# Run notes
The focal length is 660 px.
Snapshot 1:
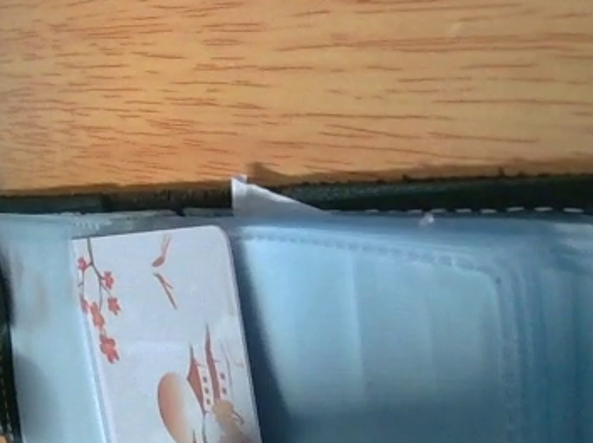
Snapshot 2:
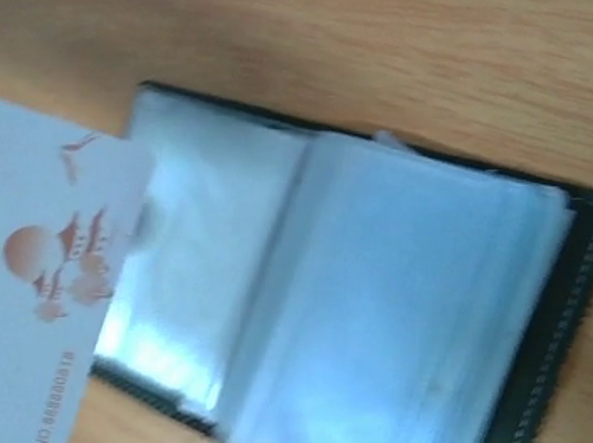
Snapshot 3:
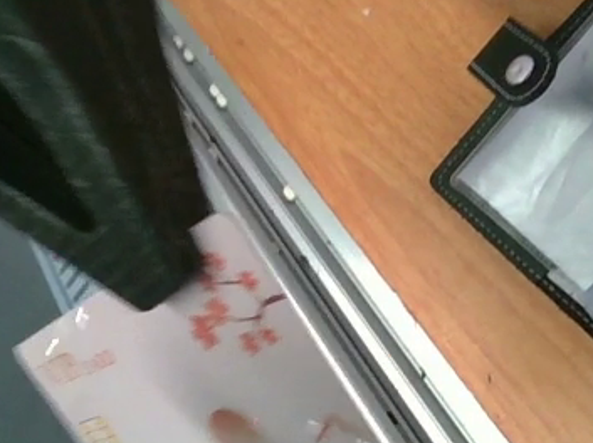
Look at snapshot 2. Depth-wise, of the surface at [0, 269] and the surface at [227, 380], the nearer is the surface at [0, 269].
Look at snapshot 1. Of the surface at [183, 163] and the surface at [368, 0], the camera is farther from the surface at [183, 163].
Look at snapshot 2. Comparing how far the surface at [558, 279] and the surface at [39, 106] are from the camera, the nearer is the surface at [558, 279].
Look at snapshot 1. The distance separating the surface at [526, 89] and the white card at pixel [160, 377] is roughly 6.7 cm.
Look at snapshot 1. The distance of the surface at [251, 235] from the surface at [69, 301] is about 5.6 cm.
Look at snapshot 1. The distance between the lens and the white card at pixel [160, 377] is 10.3 cm.
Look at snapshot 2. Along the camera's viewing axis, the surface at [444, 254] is 17.5 cm out.
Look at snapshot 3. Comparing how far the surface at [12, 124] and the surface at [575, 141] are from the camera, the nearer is the surface at [12, 124].
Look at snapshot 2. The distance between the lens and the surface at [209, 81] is 22.5 cm.
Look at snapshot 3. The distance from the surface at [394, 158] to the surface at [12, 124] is 18.7 cm.
